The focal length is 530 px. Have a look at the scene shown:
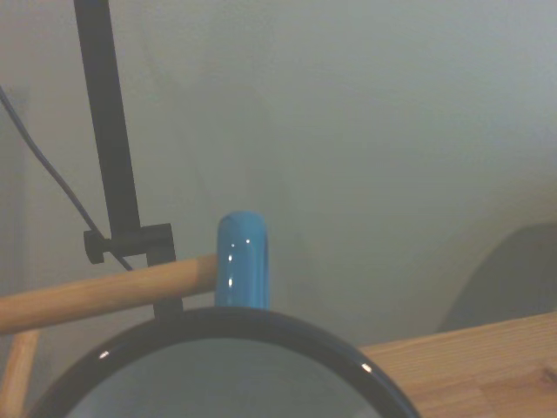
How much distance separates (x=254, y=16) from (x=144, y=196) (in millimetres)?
245

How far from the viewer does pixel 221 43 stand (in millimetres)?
574

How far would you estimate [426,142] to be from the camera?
0.723 metres

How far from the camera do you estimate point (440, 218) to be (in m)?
0.809

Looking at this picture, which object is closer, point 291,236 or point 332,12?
point 332,12

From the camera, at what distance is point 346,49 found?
61.7 cm

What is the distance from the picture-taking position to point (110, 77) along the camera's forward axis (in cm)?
43.2

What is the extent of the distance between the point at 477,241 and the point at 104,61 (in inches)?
25.68

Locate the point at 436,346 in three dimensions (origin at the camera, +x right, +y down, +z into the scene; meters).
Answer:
(0.134, 0.114, 0.454)

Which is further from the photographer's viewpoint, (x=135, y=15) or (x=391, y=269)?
(x=391, y=269)

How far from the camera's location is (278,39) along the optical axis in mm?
589

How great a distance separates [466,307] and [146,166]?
2.033ft

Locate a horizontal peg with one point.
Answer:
(104,291)

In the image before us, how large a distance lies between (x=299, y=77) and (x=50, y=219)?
0.334m

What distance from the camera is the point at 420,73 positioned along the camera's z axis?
26.08 inches

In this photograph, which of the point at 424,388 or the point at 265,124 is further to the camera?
the point at 265,124

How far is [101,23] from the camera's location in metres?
0.418

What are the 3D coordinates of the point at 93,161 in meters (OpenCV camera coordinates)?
(-0.204, -0.056, 0.600)
